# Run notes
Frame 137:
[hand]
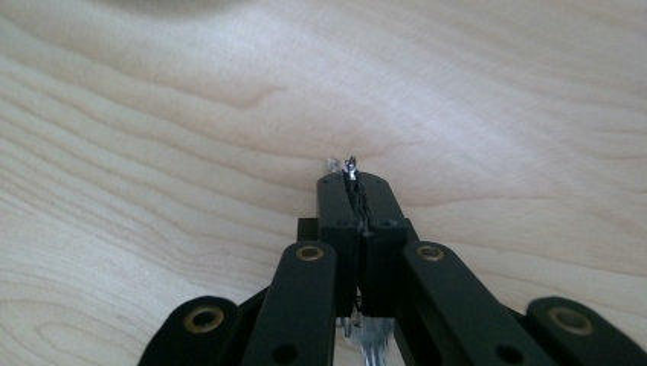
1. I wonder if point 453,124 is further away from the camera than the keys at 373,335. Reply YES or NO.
YES.
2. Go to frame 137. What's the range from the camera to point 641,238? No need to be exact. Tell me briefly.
Around 13 cm.
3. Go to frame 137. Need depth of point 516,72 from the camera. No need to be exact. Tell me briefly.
Point 516,72 sits about 12 cm away.
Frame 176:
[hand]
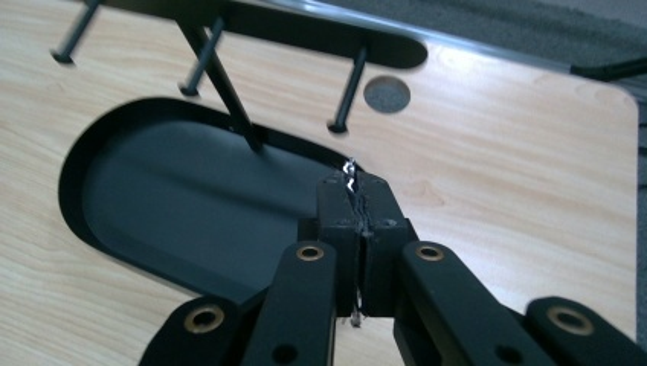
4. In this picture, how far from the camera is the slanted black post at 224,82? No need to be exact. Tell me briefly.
Looks like 22 cm.
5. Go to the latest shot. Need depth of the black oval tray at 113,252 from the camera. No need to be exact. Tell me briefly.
The camera is 30 cm from the black oval tray at 113,252.
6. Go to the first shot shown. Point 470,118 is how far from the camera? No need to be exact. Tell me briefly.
12 cm or so.
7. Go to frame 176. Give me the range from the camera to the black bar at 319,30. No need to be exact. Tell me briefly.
About 15 cm.
